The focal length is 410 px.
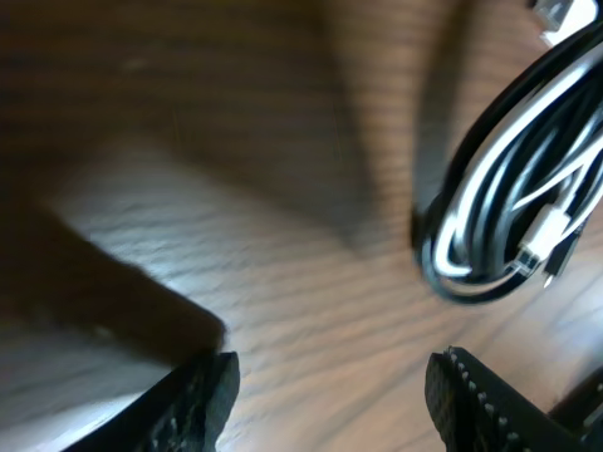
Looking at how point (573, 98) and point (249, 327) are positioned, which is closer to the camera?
point (573, 98)

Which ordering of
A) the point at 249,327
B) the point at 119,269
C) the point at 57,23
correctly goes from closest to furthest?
the point at 57,23 → the point at 119,269 → the point at 249,327

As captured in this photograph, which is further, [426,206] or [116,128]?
[426,206]

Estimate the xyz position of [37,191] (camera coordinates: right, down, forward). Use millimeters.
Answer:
(-40, -5, 64)

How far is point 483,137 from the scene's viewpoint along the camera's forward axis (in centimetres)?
8.8

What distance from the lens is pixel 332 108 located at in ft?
0.28

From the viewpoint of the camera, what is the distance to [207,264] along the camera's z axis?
87 millimetres

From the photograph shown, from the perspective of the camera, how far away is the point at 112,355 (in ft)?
0.28

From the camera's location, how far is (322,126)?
8.6 centimetres

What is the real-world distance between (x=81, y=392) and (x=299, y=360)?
0.06 meters

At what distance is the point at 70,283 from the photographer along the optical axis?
0.07 m

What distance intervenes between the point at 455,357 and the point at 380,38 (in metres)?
0.07

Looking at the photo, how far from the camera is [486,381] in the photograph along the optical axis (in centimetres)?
7.2

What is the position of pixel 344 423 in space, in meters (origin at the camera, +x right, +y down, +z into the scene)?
(0.016, 0.073, 0.150)

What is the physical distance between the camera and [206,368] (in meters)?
0.08

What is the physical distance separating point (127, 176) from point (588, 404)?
51.0 cm

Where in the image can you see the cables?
(533, 163)

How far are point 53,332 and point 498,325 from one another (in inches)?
7.29
